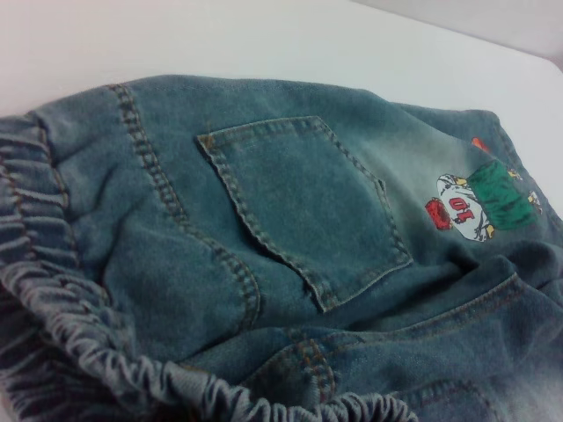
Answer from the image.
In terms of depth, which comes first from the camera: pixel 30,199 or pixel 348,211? It's pixel 30,199.
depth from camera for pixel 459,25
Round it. It's roughly 24 inches from the lens.
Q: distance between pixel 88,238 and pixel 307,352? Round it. Approximately 4 inches.
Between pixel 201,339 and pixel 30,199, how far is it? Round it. Roughly 3 inches in a straight line.
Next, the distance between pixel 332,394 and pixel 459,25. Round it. Approximately 21 inches.
